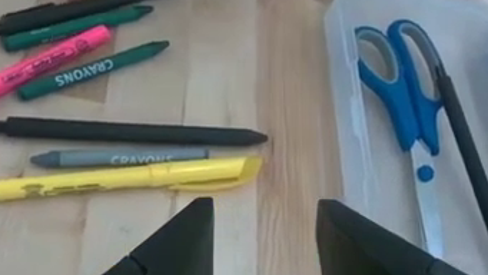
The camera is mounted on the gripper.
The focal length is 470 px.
shift to point the gripper at the black pen @ (47, 13) (cm; use signs: + is right and down) = -10.7, -3.0
the yellow highlighter @ (211, 175) depth estimate (cm) = 24.2
the yellow highlighter @ (211, 175) horizontal side vs hand = left
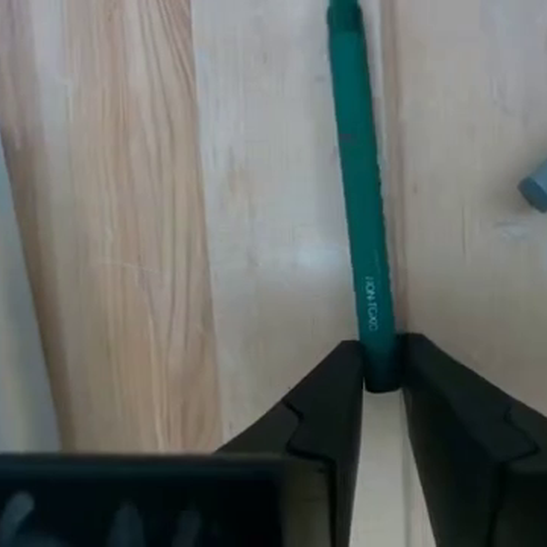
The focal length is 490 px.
shift to point the gripper at the green pen (cm; positive means right and down) = -0.4, -2.4
the green pen depth estimate (cm) = 7.7
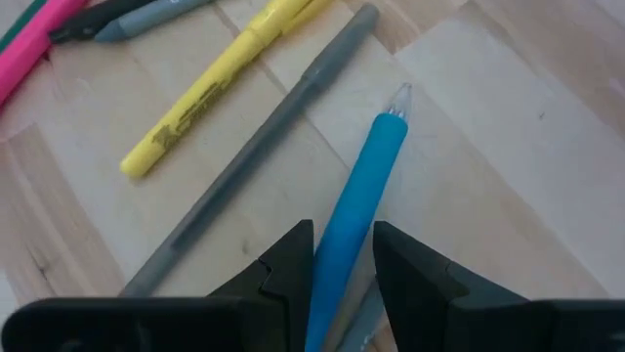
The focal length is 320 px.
shift to point the gripper at the pink highlighter (cm; positive means right and down) = -13.5, -6.0
the green pen @ (20, 23) depth estimate (cm) = 14.0
